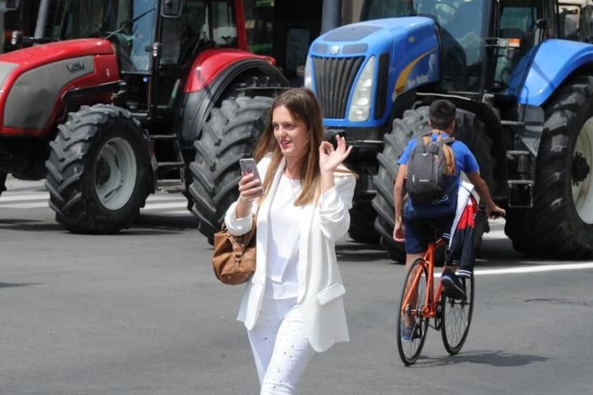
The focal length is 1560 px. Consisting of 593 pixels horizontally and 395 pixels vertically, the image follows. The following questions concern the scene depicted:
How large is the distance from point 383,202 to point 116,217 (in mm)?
3541

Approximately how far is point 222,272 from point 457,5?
31.2 feet

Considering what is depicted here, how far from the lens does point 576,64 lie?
15.8 meters

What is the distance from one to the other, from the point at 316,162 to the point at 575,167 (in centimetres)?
1044

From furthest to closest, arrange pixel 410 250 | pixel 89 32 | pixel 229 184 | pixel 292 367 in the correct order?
pixel 89 32 > pixel 229 184 > pixel 410 250 > pixel 292 367

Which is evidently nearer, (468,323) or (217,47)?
(468,323)

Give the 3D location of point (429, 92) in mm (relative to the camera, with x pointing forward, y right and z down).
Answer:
(15126, 1288, -1013)

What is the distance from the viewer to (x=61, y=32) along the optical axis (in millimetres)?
17834

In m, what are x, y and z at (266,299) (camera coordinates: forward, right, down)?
(6.13, -0.12, 0.40)

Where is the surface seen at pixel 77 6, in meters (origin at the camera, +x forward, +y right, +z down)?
(17.76, -2.49, -2.18)

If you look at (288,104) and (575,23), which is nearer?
(288,104)

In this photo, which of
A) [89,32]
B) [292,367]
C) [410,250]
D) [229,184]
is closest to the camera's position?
[292,367]

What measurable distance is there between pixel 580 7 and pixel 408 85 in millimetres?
11299

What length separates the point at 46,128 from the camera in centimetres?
1650

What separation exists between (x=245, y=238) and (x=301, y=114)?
0.54 metres

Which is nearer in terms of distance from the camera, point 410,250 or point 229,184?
point 410,250

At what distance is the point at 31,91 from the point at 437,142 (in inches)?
282

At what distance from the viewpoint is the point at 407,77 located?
1479 cm

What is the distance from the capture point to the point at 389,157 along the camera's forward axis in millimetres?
14012

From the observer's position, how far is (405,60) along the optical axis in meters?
14.7

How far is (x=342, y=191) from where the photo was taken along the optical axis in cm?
618

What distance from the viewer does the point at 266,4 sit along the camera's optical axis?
117ft

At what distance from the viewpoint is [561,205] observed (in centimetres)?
1551
